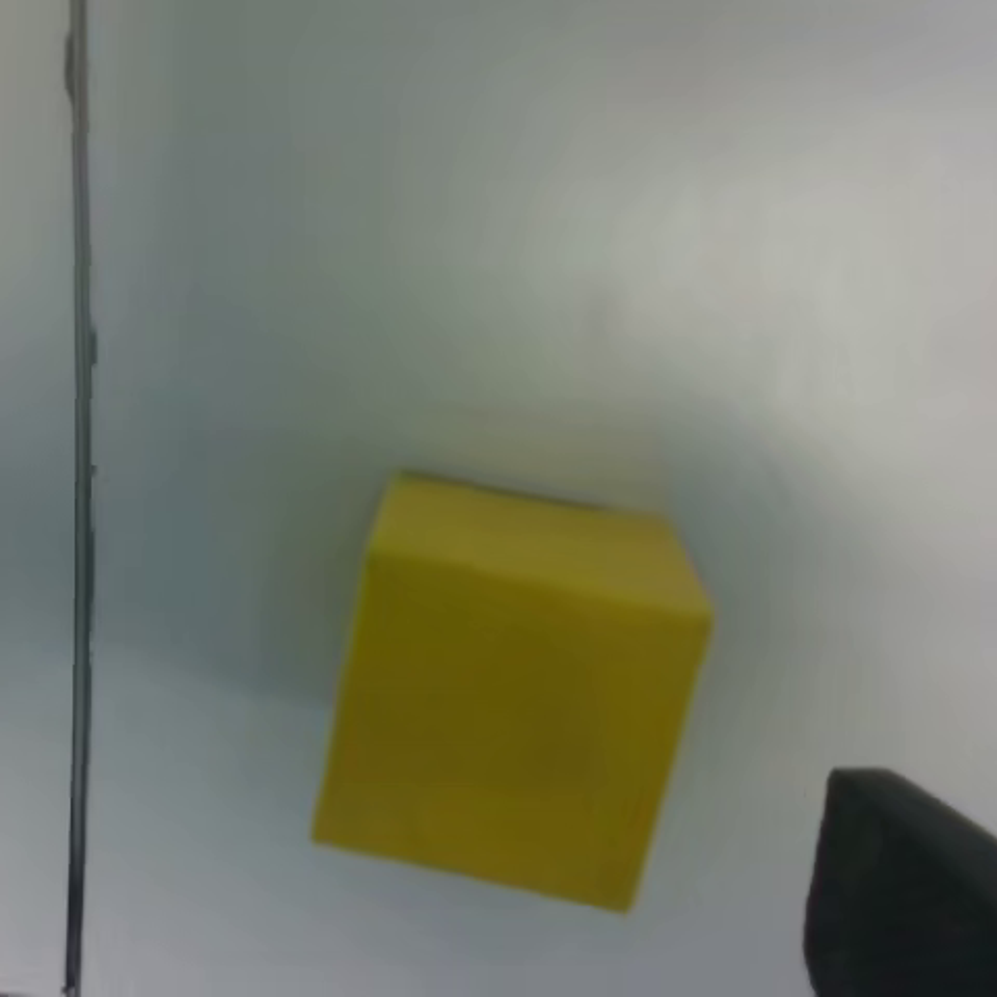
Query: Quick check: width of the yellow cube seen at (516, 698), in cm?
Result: 4 cm
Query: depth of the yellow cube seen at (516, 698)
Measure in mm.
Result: 150 mm
